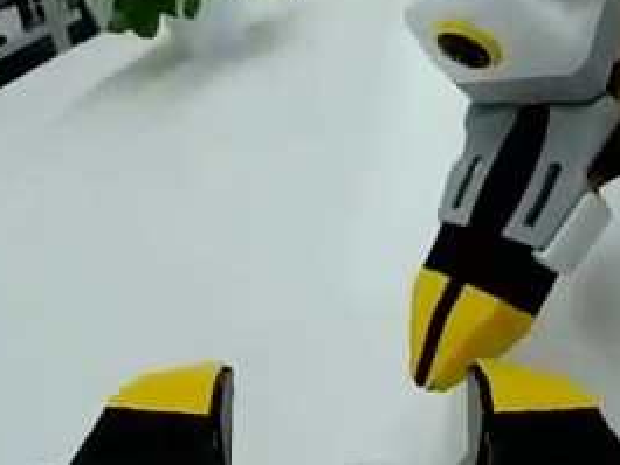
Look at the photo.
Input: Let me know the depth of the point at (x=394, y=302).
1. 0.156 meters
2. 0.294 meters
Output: 2
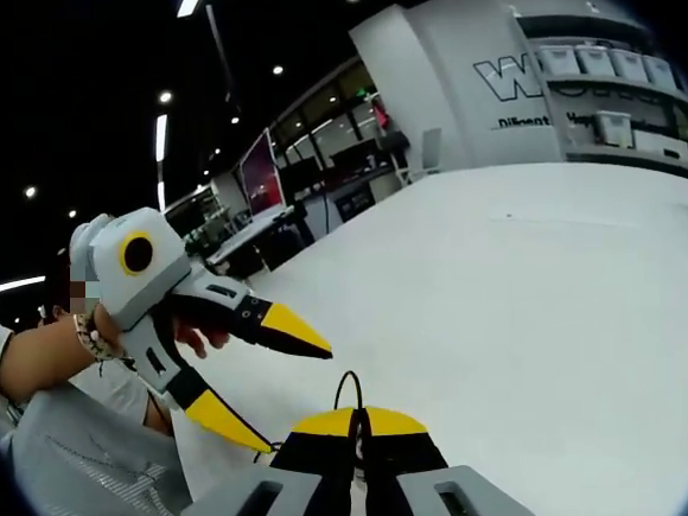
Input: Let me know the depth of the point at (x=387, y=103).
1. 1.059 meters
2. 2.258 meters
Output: 2
